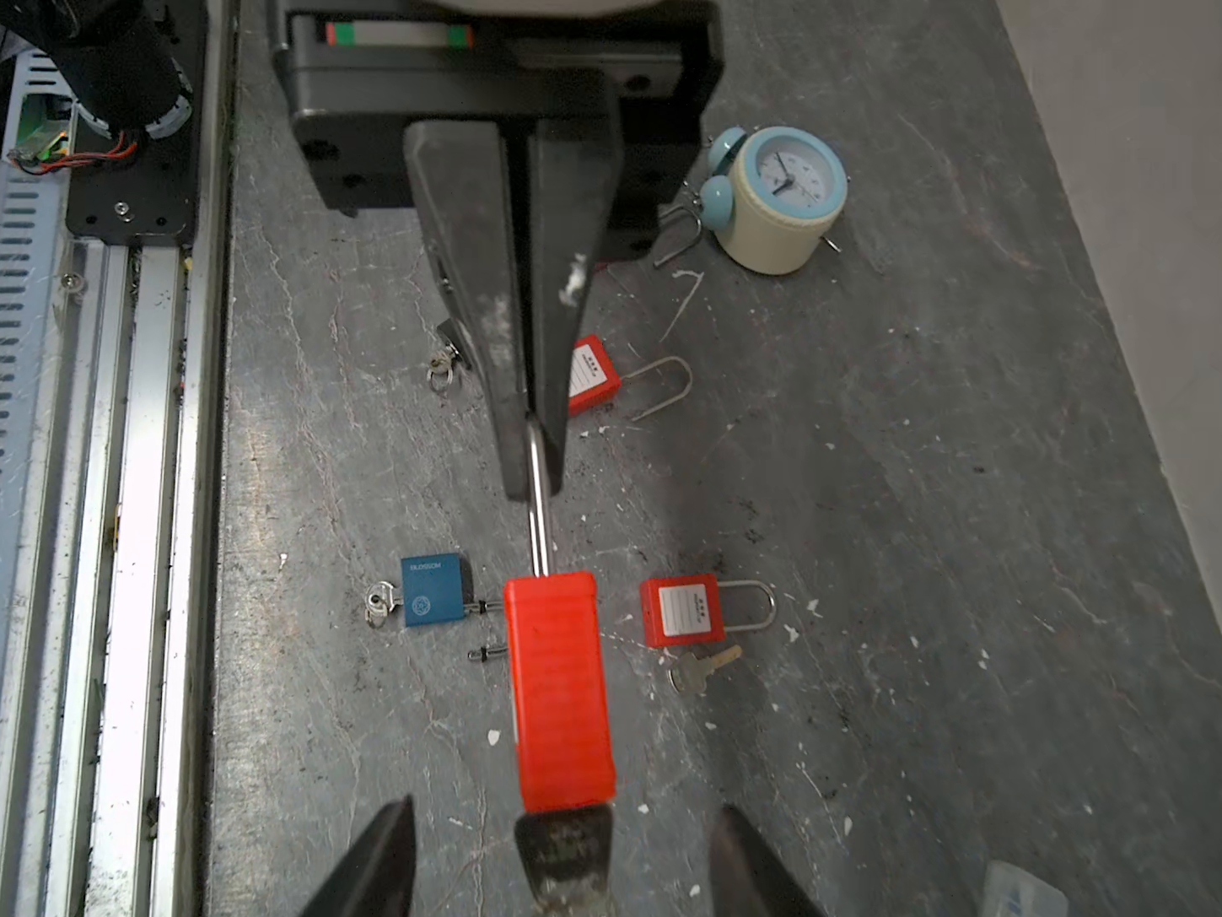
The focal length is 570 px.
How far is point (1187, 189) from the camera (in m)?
0.455
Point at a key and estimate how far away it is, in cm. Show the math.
Location: (565, 865)
Edges: (522, 864), (611, 855)
Size in the image = sqrt((611 - 522)^2 + (864 - 855)^2) = 89 px
True size: about 2.0 cm
Distance from the camera = focal length * true size / size in the image = 570 * 2.0 / 89 = 12.8 cm
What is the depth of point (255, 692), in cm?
31.9
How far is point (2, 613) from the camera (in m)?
0.306
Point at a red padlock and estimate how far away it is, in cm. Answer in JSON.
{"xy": [560, 693], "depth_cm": 12.5}
